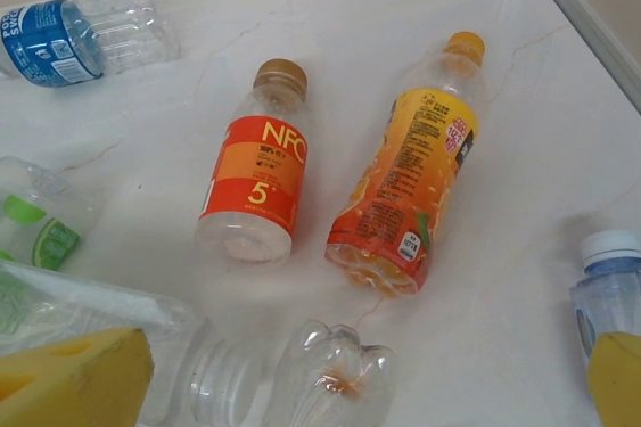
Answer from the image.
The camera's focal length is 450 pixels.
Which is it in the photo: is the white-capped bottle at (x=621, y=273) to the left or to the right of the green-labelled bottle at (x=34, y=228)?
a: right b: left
a
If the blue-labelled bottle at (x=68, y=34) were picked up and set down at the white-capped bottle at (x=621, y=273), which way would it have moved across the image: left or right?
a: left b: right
b
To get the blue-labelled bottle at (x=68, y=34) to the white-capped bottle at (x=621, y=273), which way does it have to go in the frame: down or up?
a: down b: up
a
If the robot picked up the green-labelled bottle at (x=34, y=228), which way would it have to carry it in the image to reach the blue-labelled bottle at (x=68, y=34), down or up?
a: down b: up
b
